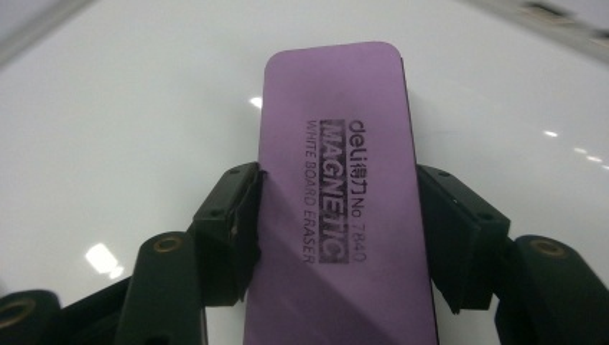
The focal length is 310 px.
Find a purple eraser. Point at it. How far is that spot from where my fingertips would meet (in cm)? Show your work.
Where the fingertips would meet: pixel (328, 190), depth ≈ 11.2 cm
Purple eraser: pixel (341, 289), depth ≈ 7.6 cm
Forward = object depth − fingertip depth = 7.6 − 11.2 = -3.6 cm
Right of the fingertips ≈ 0.0 cm
Down from the fingertips ≈ 2.2 cm
Distance = √(forward² + right² + down²) = √((-3.6)² + 0.0² + 2.2²) = 4.2 cm
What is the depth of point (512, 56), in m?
0.15
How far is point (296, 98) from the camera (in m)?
0.10
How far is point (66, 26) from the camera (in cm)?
17.2
